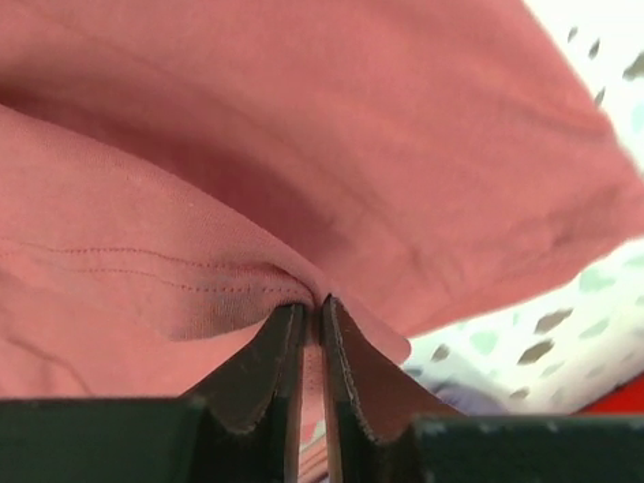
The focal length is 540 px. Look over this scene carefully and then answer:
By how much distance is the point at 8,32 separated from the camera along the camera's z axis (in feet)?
0.527

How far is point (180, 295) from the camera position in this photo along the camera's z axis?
0.554 feet

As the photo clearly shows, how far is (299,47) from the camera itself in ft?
0.583

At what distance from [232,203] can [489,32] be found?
0.109 meters

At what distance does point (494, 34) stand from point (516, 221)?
80 millimetres

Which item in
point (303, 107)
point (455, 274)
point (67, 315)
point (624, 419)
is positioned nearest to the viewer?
point (624, 419)

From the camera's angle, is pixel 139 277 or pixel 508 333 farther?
pixel 508 333

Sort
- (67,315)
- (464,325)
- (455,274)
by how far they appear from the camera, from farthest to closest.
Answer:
1. (464,325)
2. (455,274)
3. (67,315)

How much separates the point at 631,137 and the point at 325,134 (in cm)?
12.7

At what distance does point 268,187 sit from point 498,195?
0.308 feet

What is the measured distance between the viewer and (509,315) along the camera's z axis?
10.68 inches

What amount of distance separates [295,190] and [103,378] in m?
0.124

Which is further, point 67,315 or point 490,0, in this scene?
point 67,315

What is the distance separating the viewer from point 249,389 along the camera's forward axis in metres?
0.080

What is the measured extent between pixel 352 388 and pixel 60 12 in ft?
0.483

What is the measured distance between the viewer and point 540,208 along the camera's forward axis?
0.225 meters

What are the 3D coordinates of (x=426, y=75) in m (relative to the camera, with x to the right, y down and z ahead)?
(0.037, -0.058, 0.189)

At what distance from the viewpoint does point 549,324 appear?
0.279 meters

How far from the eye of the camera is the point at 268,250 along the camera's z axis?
159 mm

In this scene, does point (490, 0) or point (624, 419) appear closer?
point (624, 419)

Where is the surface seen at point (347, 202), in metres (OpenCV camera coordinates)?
(0.010, -0.015, 0.212)

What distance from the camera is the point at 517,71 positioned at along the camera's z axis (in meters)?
0.192

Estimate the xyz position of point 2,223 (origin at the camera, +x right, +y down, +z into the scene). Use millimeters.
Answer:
(-108, -6, 179)
